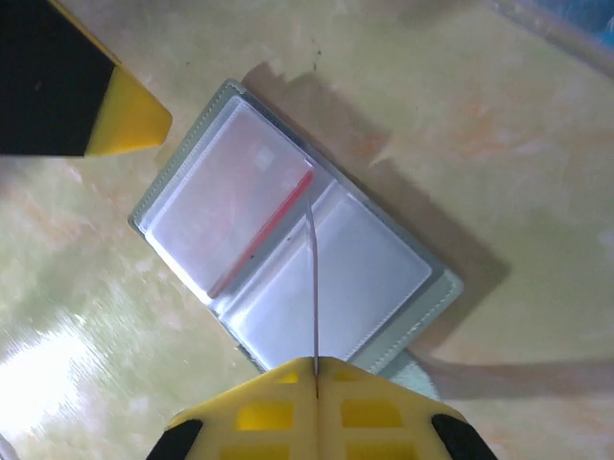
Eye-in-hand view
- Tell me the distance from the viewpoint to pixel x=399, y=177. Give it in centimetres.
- ~17.5 cm
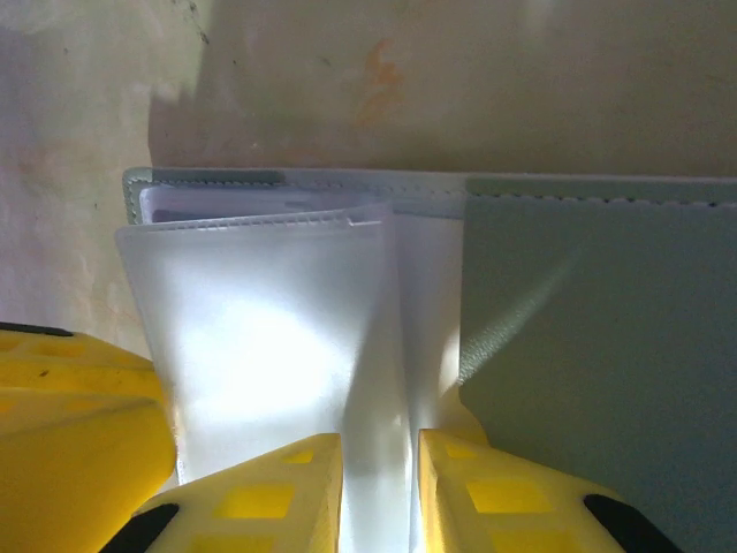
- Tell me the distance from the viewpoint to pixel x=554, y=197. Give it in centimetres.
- ~6.7 cm
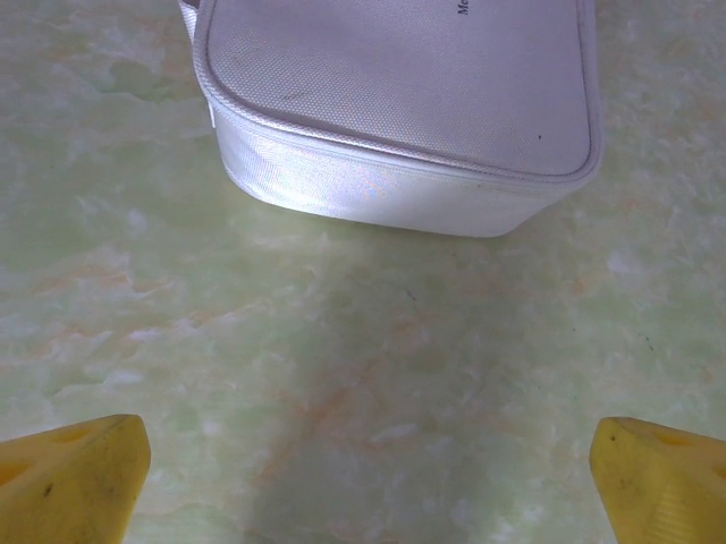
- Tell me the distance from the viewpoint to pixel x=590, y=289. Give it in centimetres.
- ~33.3 cm
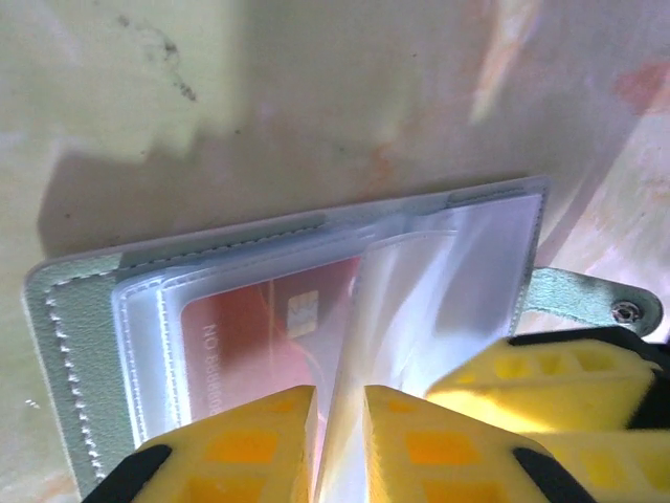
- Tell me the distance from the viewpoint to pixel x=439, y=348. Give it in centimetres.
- ~15.2 cm
